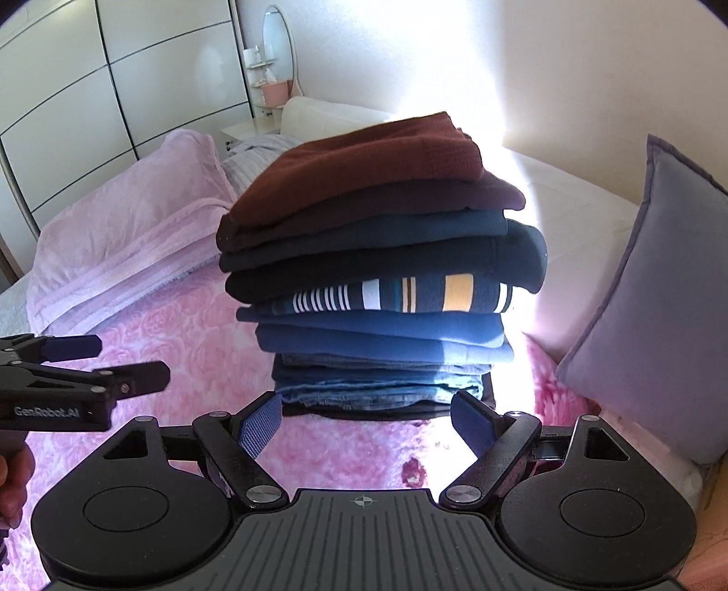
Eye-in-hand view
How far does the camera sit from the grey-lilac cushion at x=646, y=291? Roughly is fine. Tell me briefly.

About 13 in from the camera.

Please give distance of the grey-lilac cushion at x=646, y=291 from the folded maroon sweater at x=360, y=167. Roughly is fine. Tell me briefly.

Approximately 15 in.

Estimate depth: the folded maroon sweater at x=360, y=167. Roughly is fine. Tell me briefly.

That's 11 in.

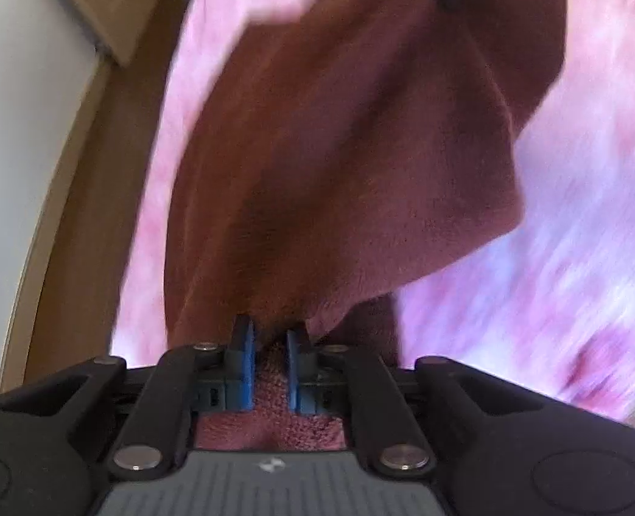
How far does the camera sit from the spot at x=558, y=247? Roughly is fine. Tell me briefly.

About 10 in from the camera.

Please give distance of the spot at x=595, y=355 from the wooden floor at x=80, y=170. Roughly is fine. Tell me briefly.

Approximately 50 in.

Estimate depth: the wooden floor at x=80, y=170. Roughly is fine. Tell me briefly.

That's 45 in.

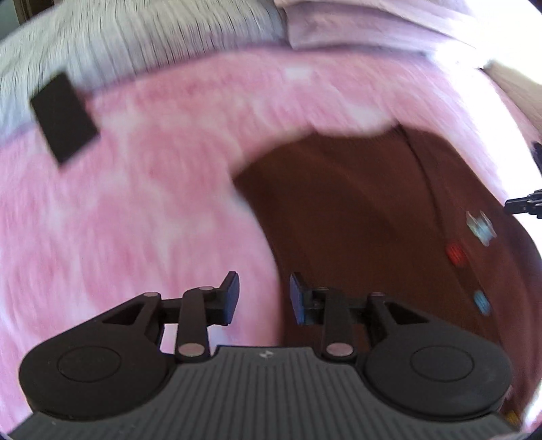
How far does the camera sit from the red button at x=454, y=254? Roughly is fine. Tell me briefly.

About 8 in from the camera.

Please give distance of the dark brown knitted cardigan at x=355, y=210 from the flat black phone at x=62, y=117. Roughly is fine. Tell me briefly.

Approximately 14 in.

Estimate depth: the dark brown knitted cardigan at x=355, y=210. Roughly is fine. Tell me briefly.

That's 9 in.

